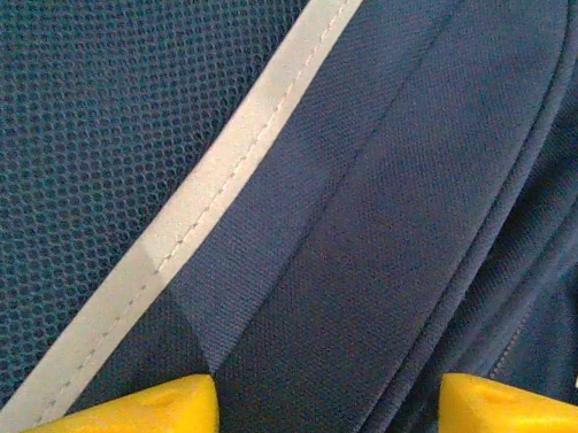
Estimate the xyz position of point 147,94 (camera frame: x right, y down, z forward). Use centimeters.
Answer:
(-2.9, -2.5, 9.6)

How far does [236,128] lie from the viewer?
0.096 meters

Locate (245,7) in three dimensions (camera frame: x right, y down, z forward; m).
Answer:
(-0.009, -0.046, 0.100)

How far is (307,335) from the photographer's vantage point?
0.096 meters

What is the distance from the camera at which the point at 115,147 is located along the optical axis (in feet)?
0.307

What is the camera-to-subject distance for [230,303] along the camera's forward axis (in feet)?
0.315

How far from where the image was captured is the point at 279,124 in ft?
0.323

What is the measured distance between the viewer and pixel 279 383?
0.099 metres

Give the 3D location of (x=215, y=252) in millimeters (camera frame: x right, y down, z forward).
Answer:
(-15, 7, 95)

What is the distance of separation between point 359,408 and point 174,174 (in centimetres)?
6.9

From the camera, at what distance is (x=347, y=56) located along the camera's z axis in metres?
0.101

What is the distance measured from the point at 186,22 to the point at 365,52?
0.130ft

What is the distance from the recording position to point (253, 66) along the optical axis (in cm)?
9.9

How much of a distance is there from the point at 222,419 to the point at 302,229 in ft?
0.143

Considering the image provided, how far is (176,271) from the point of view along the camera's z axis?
92 millimetres

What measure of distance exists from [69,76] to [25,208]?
0.028 metres

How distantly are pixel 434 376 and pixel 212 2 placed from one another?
10.0cm

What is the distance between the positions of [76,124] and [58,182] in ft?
0.040
